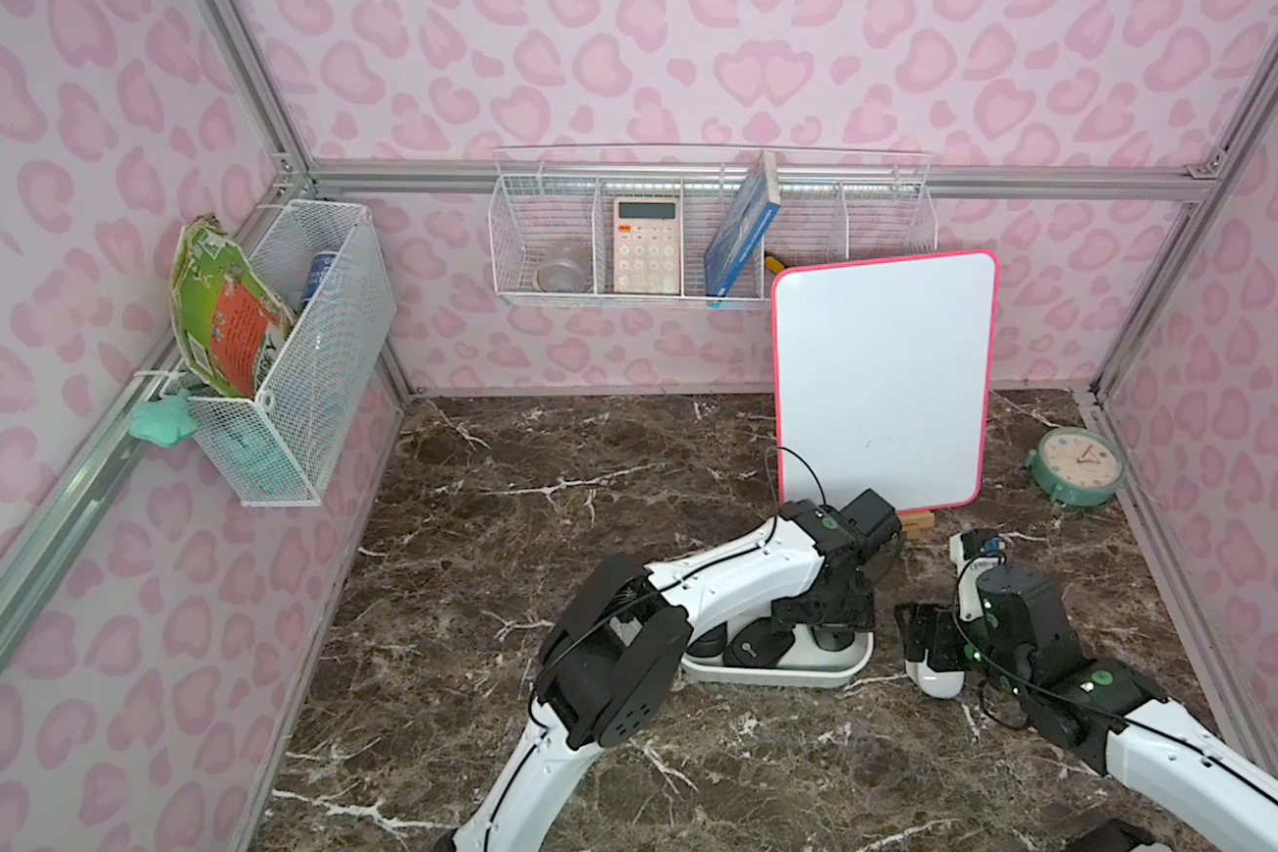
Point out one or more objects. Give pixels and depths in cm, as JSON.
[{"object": "white computer mouse", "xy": [940, 684], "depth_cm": 89.8}, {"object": "pink framed whiteboard", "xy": [883, 377], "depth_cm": 91.3}, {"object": "mint green alarm clock", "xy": [1073, 467], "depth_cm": 109.0}]
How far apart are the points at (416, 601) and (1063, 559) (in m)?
0.890
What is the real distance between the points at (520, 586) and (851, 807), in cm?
50.4
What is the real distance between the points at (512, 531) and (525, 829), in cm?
50.9
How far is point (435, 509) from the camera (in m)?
1.090
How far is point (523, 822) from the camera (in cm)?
60.7
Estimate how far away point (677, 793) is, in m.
0.831
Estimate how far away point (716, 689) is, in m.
0.910
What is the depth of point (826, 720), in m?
0.880
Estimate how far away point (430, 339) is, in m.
1.195
